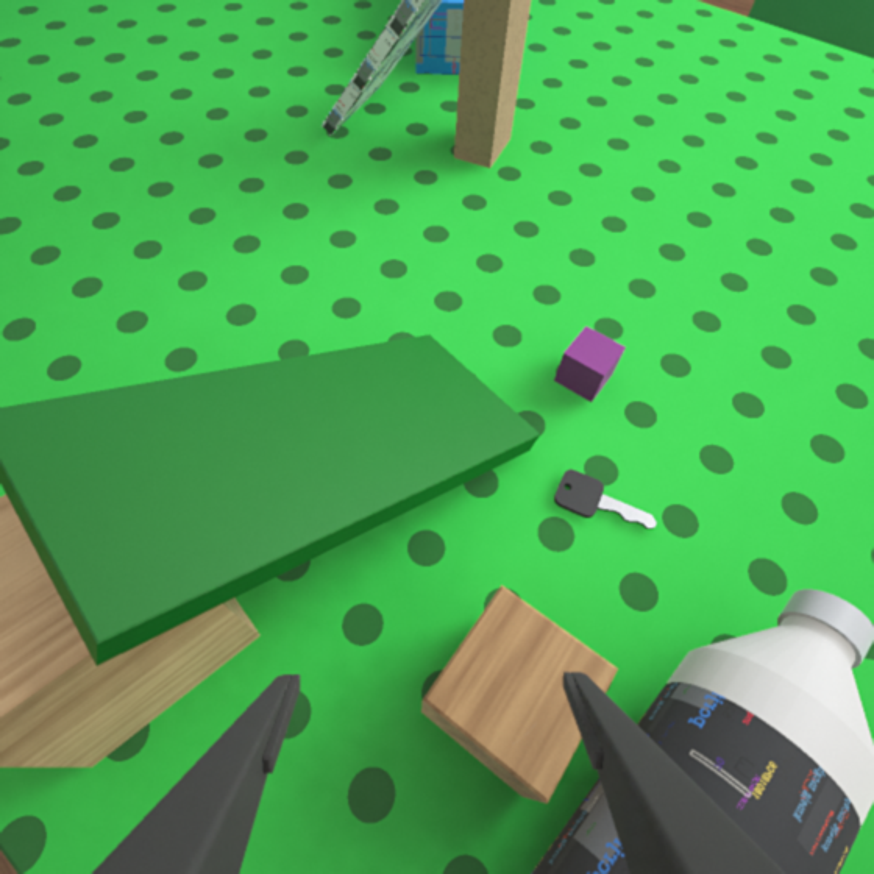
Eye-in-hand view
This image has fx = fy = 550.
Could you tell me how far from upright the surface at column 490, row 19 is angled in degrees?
0
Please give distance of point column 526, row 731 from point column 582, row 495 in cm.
12.8
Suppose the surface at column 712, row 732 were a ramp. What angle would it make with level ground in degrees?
39
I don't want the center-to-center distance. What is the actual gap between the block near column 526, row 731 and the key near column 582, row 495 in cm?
6.8
